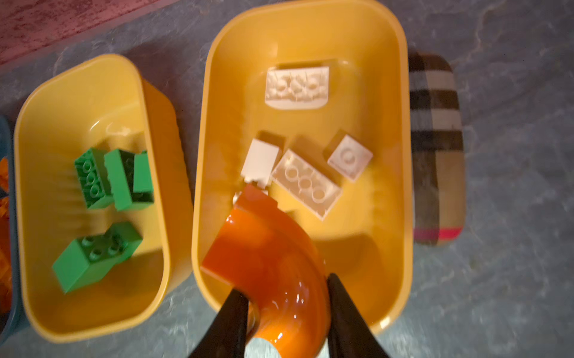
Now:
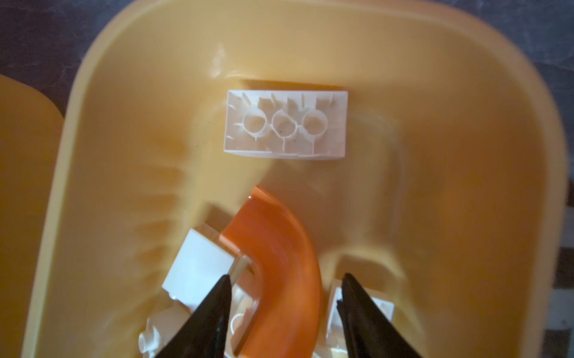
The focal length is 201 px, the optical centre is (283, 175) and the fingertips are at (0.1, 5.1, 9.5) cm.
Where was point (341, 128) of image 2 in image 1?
[326, 86]
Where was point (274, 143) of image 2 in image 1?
[292, 97]
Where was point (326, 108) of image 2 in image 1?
[317, 77]
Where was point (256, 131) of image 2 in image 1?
[281, 92]
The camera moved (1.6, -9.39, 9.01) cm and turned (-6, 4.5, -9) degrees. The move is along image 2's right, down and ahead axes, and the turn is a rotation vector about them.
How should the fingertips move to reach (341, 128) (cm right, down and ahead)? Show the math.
In image 1: (326, 86)
Lens distortion: small, but non-square pixels can throw off triangulation
Estimated depth ~ 10.6 cm
Right of the camera ~ 3.1 cm
Down from the camera ~ -2.3 cm
Offset = (right, down, depth) - fingertips = (3.1, -2.3, 10.6) - (0.1, 5.1, 9.5) = (3.0, -7.4, 1.1) cm
Would closing now pinch that exact spot? no
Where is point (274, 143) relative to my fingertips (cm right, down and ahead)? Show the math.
In image 1: (292, 97)
Lens distortion: small, but non-square pixels can throw off triangulation
Estimated depth ~ 11.2 cm
Right of the camera = (x - centre x) * depth / focal length = (274 - 283) * 11.2 / 201 = -0.5 cm
Down from the camera = (y - centre y) * depth / focal length = (143 - 175) * 11.2 / 201 = -1.8 cm
Offset = (right, down, depth) - fingertips = (-0.5, -1.8, 11.2) - (0.1, 5.1, 9.5) = (-0.6, -6.9, 1.7) cm
Would closing now pinch that exact spot? no
